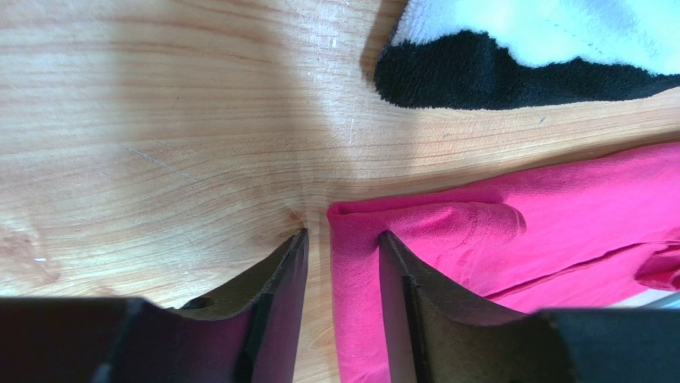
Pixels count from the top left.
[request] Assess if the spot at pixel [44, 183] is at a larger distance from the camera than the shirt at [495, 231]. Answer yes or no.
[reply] no
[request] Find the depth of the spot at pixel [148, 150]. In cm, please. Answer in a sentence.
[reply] The camera sees the spot at pixel [148, 150] at a depth of 10.5 centimeters.
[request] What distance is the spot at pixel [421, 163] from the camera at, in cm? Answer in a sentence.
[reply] Looking through the camera, the spot at pixel [421, 163] is about 15.1 centimeters away.
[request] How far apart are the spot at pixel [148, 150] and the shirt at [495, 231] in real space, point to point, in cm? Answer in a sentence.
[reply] In the real scene, the spot at pixel [148, 150] and the shirt at [495, 231] are separated by 16.1 centimeters, point to point.
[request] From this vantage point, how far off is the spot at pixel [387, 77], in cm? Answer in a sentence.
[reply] Along the camera's viewing axis, the spot at pixel [387, 77] is 10.8 centimeters out.
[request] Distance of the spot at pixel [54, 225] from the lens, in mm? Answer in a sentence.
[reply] The depth of the spot at pixel [54, 225] is 109 millimeters.
